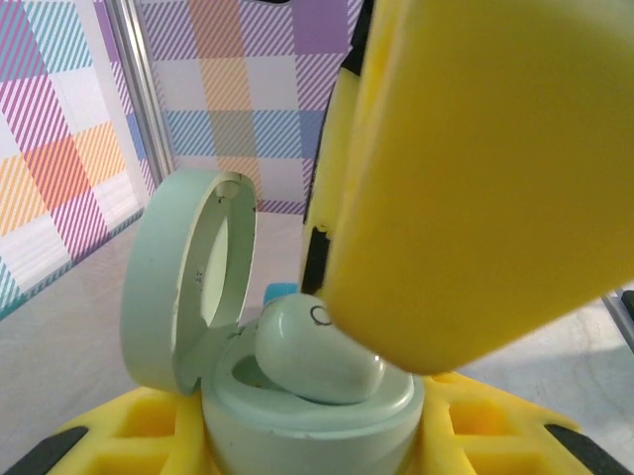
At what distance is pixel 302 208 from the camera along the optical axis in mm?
767

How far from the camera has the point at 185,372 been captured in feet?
0.209

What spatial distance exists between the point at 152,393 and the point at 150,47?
766 millimetres

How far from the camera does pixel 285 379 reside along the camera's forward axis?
5.7 cm

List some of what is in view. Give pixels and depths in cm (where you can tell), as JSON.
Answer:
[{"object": "mint earbud", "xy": [317, 351], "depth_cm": 5.6}, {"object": "mint charging case", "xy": [183, 297]}]

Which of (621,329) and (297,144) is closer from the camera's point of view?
(621,329)

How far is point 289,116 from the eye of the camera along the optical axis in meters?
0.685

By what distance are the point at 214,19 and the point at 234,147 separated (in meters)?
0.217

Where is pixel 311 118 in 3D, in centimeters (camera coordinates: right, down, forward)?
(0.0, -21.0, 67.6)

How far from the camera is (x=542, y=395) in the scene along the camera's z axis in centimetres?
34.5

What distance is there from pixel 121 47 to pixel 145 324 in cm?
76.7

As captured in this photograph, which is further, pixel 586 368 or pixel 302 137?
pixel 302 137

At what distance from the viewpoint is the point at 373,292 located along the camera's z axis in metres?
0.037

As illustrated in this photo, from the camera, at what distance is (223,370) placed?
0.064 metres

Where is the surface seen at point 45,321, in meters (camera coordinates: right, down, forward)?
(-0.328, 0.102, 0.474)

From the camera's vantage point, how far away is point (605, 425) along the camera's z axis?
1.047ft

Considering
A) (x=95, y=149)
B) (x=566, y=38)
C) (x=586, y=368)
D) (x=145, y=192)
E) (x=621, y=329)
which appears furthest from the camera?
(x=145, y=192)
